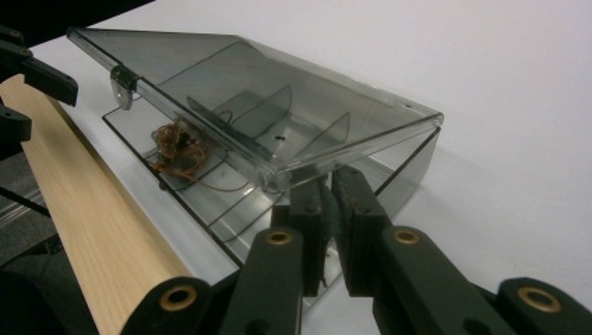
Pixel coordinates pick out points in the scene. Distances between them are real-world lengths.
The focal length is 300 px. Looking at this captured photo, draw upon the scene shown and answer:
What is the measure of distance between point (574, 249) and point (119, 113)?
28.3 centimetres

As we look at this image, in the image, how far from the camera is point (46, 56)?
0.39 metres

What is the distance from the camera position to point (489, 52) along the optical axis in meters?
0.27

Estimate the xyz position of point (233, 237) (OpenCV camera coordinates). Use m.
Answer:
(-0.035, 0.041, 0.177)

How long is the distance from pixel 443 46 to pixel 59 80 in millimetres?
338

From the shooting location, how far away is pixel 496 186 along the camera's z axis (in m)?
0.18

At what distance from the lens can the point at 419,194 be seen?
7.33 inches

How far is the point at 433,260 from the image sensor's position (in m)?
0.06

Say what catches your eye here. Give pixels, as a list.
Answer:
- box lid (229,90)

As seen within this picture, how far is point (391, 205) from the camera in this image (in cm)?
16.4

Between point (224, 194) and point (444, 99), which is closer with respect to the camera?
point (224, 194)

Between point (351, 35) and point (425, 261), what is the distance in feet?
1.00

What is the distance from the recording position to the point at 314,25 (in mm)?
344

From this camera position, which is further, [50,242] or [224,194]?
[50,242]

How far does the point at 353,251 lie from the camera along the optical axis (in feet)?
0.25

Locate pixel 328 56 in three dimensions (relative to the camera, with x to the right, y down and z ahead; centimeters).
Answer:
(3.4, -11.0, 29.8)

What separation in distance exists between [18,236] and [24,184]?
25.5 cm

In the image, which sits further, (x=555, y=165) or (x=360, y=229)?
(x=555, y=165)
